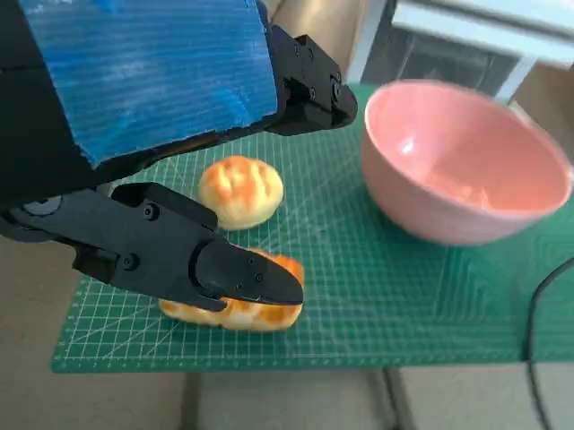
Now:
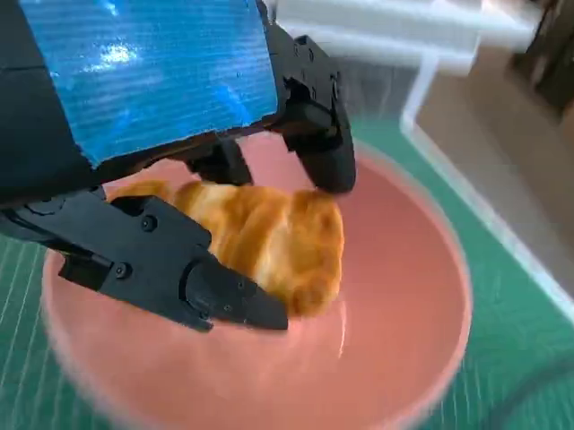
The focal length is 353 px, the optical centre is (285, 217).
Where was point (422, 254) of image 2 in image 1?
[541, 164]
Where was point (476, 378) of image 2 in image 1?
[554, 255]
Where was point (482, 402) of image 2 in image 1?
[556, 266]
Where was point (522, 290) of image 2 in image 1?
out of view
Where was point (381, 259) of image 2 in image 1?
[508, 168]
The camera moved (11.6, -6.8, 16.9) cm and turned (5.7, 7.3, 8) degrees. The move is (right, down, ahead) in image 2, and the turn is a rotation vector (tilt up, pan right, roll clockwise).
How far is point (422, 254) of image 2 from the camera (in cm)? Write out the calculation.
Same point in image 1: (541, 164)
Lens distortion: small
Without the rotation = (541, 164) rotated by (-5.7, -7.3, -8) degrees = (469, 173)
Parallax in y = 173 − 254 = -81 px
Pixels from centre = 173 − 217 = -44 px
Depth = (focal length × move down − pixels from centre × move ahead) ÷ parallax = (353 × (-6.8) − (-44) × 16.9) ÷ (-81) = (-2400.4 − (-743.6)) ÷ (-81) = -1656.8 ÷ (-81) = 20.5 cm
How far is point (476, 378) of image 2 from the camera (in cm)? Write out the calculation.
Same point in image 1: (554, 255)
Lens distortion: small
Without the rotation = (554, 255) rotated by (-5.7, -7.3, -8) degrees = (496, 254)
Parallax in y = 254 − 378 = -124 px
Pixels from centre = 254 − 217 = 37 px
Depth = (focal length × move down − pixels from centre × move ahead) ÷ parallax = (353 × (-6.8) − 37 × 16.9) ÷ (-124) = (-2400.4 − 625.3) ÷ (-124) = -3025.7 ÷ (-124) = 24.4 cm
